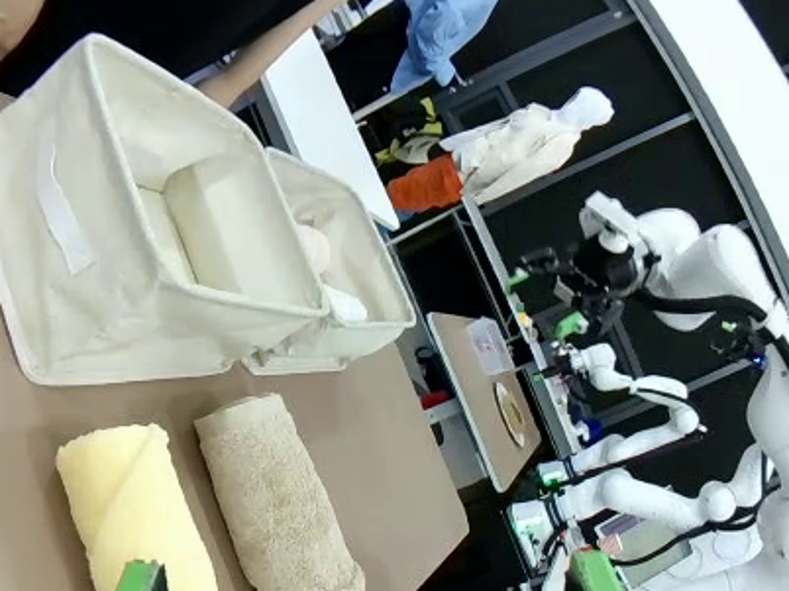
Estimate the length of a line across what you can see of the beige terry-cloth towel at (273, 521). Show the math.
Real size ≈ 8.7 cm
Opposite edges: (234, 539), (327, 498)
Size in pixels = √((327 − 234)² + (539 − 498)²) = 102 px
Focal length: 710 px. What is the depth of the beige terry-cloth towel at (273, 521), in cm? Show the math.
Depth = focal length × real size ÷ size in pixels = 710 × 8.7 ÷ 102 = 60.6 cm
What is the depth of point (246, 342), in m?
0.644
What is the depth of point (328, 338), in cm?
76.2
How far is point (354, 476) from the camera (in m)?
0.884
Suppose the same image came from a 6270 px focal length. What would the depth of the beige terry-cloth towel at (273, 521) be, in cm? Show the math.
Depth = focal length × real size ÷ size in pixels = 6270 × 8.7 ÷ 102 = 534.8 cm
